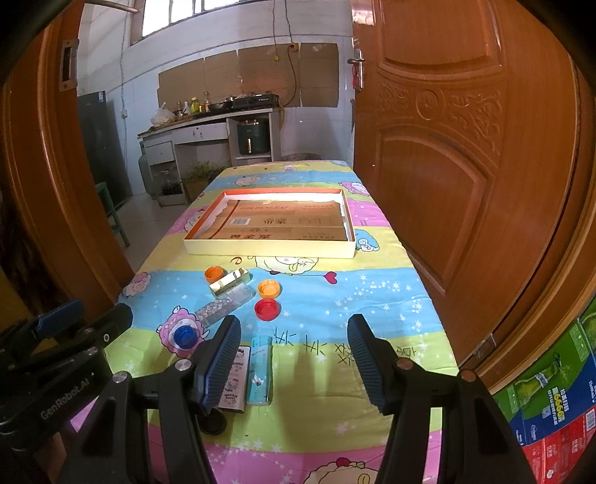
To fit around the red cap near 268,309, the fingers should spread 3.2 cm.
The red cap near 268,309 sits 29.4 cm from the camera.
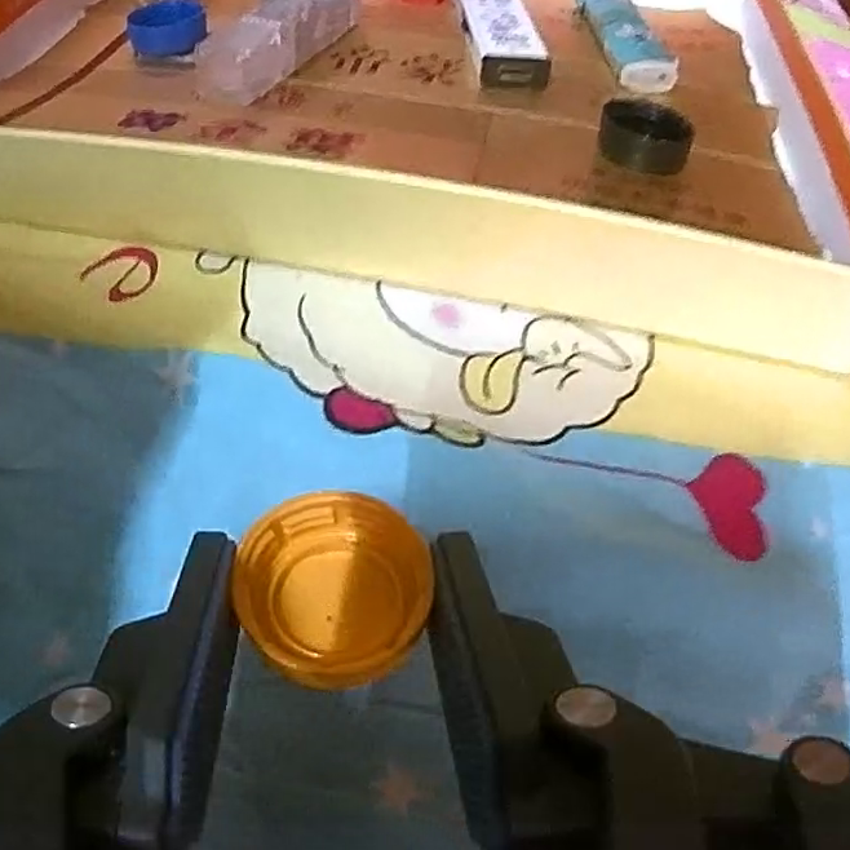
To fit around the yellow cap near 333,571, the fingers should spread 2.9 cm.
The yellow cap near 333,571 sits 11.2 cm from the camera.
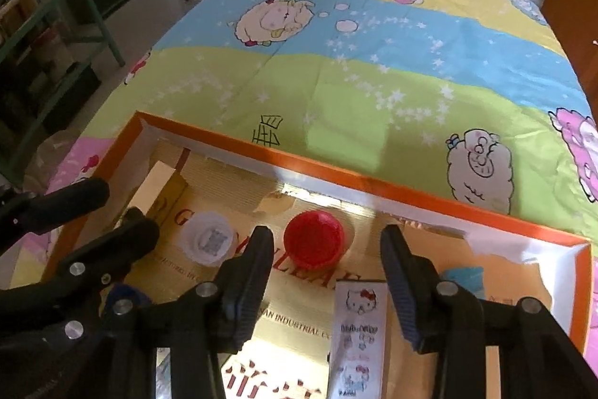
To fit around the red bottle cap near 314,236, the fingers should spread 3.1 cm.
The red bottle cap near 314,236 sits 14.3 cm from the camera.
